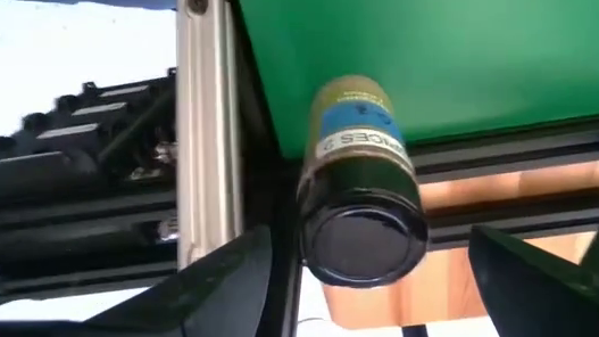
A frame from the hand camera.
**Which side of the wooden strip at pixel <518, 185> would you tap to send it toward the middle of the picture, left or right?
a) right b) left**
a) right

**Should I advise someone starting from the wooden strip at pixel <518, 185> to search to the left in the image for the spice jar at pixel <356, 146>?
a) yes b) no**
a) yes

**If the camera's far clipping plane were pulled steadily inward, which of the spice jar at pixel <356, 146> or the wooden strip at pixel <518, 185> would get clipped first?
a) the spice jar b) the wooden strip**
b) the wooden strip

